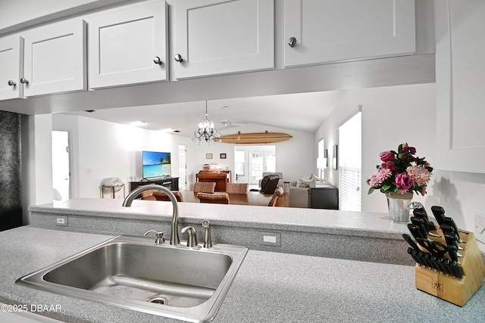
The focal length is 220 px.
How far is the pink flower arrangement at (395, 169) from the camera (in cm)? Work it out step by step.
Edges: (367, 179), (430, 179)
True size ≈ 31.0 cm
Apparent size = 430 - 367 = 63 px
Distance from the camera = focal length * true size / apparent size = 220 * 31.0 / 63 = 108.3 cm
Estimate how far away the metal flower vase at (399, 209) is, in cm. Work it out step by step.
Edges: (399, 193), (399, 222)
True size ≈ 14.6 cm
Apparent size = 222 - 193 = 29 px
Distance from the camera = focal length * true size / apparent size = 220 * 14.6 / 29 = 110.8 cm
